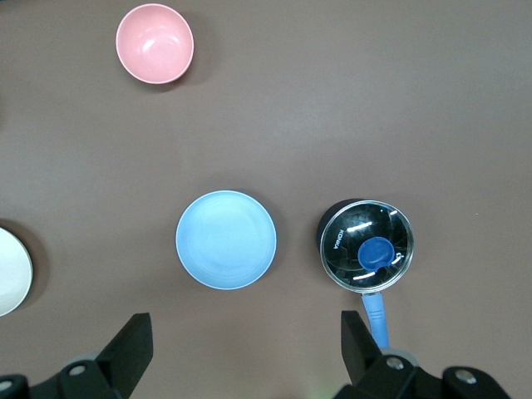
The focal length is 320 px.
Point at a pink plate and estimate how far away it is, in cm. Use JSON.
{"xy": [154, 35], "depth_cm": 60.8}
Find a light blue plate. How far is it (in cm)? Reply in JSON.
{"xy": [226, 237], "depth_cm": 66.4}
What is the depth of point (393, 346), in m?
0.70
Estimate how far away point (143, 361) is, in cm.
13.9
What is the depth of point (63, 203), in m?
0.65
